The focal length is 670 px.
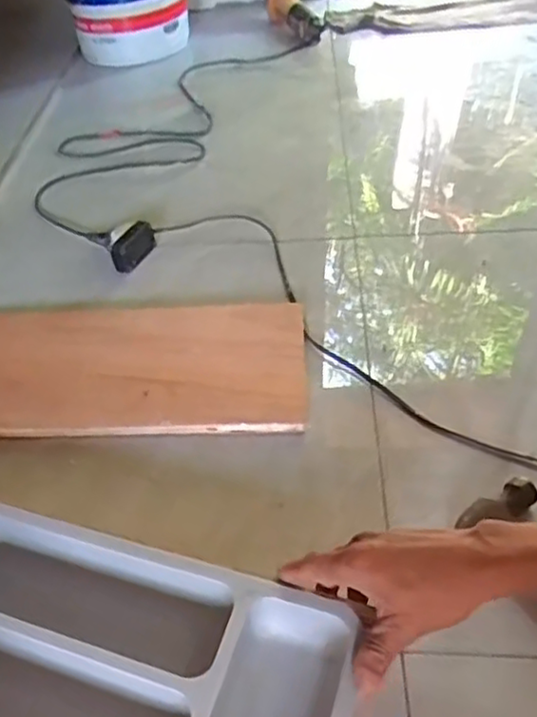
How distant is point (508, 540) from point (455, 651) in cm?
15.2

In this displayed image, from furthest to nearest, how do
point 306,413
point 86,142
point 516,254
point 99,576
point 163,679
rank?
point 86,142 → point 516,254 → point 306,413 → point 99,576 → point 163,679

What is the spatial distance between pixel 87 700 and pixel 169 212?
79.6 cm

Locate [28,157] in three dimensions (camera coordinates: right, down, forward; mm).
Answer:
(-439, -367, 1202)

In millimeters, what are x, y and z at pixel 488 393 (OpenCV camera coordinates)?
(233, 38, 736)

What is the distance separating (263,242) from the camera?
0.986 m

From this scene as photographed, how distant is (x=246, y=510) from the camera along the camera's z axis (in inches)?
25.56

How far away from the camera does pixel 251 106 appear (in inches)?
56.73

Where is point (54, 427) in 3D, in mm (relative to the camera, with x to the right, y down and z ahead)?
(-241, 78, 730)

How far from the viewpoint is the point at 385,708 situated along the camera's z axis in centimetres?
49.7

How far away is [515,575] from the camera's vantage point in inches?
17.31

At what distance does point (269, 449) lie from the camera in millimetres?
698

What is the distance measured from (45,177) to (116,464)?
735mm

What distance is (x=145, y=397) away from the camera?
0.733 meters

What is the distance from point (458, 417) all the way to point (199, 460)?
27.6 cm

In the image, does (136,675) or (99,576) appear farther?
(99,576)

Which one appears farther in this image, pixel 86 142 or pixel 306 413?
pixel 86 142

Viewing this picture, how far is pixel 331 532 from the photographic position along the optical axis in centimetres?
63.0

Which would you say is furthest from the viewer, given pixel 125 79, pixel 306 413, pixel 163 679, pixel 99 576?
pixel 125 79

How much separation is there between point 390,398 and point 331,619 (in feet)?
1.012

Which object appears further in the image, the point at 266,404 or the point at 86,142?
the point at 86,142

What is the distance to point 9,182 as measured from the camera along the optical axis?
1154 mm

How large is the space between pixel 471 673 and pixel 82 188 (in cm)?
100.4
